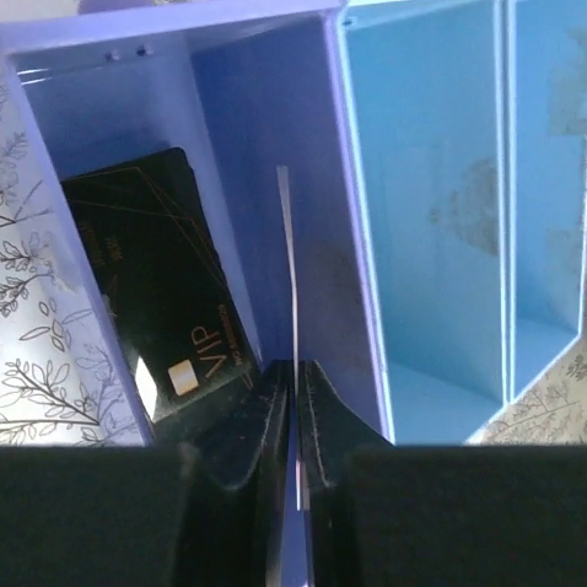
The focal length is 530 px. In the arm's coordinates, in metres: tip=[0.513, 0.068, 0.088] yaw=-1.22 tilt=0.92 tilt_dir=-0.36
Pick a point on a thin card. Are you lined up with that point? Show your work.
Thin card: at (295, 311)
Where the gripper would land if it went straight down: (203, 325)
Error right in the picture ~ 0.019 m
Error up in the picture ~ 0.008 m
Picture right, in the arm's axes = (cos(yaw), sin(yaw)) = (cos(-1.22), sin(-1.22)) = (0.344, -0.939)
Picture up, in the arm's axes = (-sin(yaw), cos(yaw)) = (0.939, 0.344)
Move = error right * picture right + error up * picture up = 0.019 * (0.344, -0.939) + 0.008 * (0.939, 0.344) = (0.014, -0.015) m
Goal = tip + move = (0.513, 0.068) + (0.014, -0.015) = (0.527, 0.053) m
Distance to move = sqrt(0.014**2 + (-0.015)**2) = 0.021 m
Lined up (within 0.02 m)? 0.021 >= 0.02, so no
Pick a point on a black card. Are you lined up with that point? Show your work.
Black card: at (160, 292)
Where the gripper would land if it went straight down: (203, 325)
Error right in the picture ~ -0.015 m
Error up in the picture ~ 0.014 m
Picture right, in the arm's axes = (cos(yaw), sin(yaw)) = (cos(-1.22), sin(-1.22)) = (0.344, -0.939)
Picture up, in the arm's axes = (-sin(yaw), cos(yaw)) = (0.939, 0.344)
Move = error right * picture right + error up * picture up = -0.015 * (0.344, -0.939) + 0.014 * (0.939, 0.344) = (0.008, 0.019) m
Goal = tip + move = (0.513, 0.068) + (0.008, 0.019) = (0.521, 0.087) m
Distance to move = sqrt(0.008**2 + 0.019**2) = 0.021 m
Lined up (within 0.02 m)? 0.021 >= 0.02, so no
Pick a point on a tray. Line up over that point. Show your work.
Tray: at (147, 30)
Where the gripper would land if it went straight down: (203, 325)
Error right in the picture ~ -0.044 m
Error up in the picture ~ 0.078 m
Picture right, in the arm's axes = (cos(yaw), sin(yaw)) = (cos(-1.22), sin(-1.22)) = (0.344, -0.939)
Picture up, in the arm's axes = (-sin(yaw), cos(yaw)) = (0.939, 0.344)
Move = error right * picture right + error up * picture up = -0.044 * (0.344, -0.939) + 0.078 * (0.939, 0.344) = (0.058, 0.068) m
Goal = tip + move = (0.513, 0.068) + (0.058, 0.068) = (0.571, 0.136) m
Distance to move = sqrt(0.058**2 + 0.068**2) = 0.089 m
Lined up already (within 0.02 m)? 0.089 >= 0.02, so no
